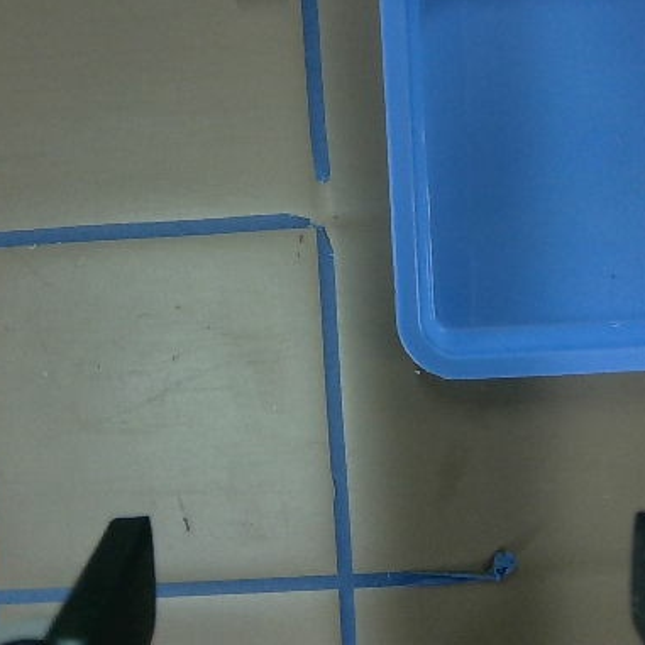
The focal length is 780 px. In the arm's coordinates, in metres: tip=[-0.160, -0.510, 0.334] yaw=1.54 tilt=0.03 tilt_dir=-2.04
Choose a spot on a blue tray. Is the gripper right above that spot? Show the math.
Blue tray: pixel (630, 161)
Going straight down, the gripper lands at: (372, 281)
Error right in the image ~ 0.160 m
Error up in the image ~ 0.076 m
Image right, in the arm's axes = (cos(yaw), sin(yaw)) = (cos(1.54), sin(1.54)) = (0.031, 1.000)
Image up, in the arm's axes = (-sin(yaw), cos(yaw)) = (-1.000, 0.031)
Move = error right * image right + error up * image up = 0.160 * (0.031, 1.000) + 0.076 * (-1.000, 0.031) = (-0.071, 0.162) m
Goal = tip + move = (-0.160, -0.510) + (-0.071, 0.162) = (-0.231, -0.348) m
Distance to move = sqrt((-0.071)**2 + 0.162**2) = 0.177 m
Lined up (within 0.02 m)? 0.177 >= 0.02, so no
